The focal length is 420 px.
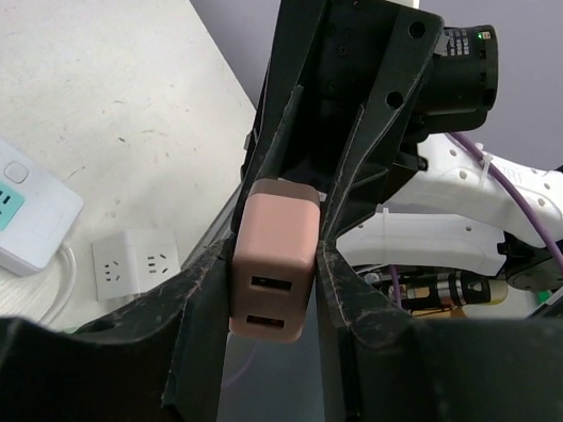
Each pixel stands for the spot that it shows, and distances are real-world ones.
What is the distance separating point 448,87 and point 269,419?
48.3 cm

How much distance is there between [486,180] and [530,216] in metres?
0.05

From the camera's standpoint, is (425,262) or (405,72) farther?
(425,262)

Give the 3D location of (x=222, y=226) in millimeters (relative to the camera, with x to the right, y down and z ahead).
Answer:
(-80, 21, 574)

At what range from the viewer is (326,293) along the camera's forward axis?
0.332ft

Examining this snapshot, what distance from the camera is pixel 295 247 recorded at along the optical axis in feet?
0.42

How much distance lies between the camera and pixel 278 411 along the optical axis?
58.4 centimetres

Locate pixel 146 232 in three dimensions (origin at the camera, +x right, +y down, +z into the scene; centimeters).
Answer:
(-12.6, 2.0, 39.5)

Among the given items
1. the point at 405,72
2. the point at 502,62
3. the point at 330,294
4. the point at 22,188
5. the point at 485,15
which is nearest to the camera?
the point at 330,294

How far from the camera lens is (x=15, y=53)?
0.39 m

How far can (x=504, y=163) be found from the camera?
378 millimetres

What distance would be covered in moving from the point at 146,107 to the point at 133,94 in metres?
0.02

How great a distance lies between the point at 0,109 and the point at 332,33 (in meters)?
0.32

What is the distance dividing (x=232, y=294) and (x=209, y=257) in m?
0.02

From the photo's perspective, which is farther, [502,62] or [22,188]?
[502,62]

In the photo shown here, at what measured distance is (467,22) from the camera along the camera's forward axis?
1.963 ft

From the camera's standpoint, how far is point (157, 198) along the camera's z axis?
1.612 ft

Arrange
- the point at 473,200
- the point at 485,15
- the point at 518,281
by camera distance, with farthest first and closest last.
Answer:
the point at 485,15 → the point at 518,281 → the point at 473,200

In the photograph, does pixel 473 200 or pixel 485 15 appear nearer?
pixel 473 200

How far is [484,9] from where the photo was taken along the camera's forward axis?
0.58m

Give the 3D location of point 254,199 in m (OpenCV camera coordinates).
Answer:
(-0.009, -0.004, 0.145)

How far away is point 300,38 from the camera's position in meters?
0.19

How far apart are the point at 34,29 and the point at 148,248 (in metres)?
0.25
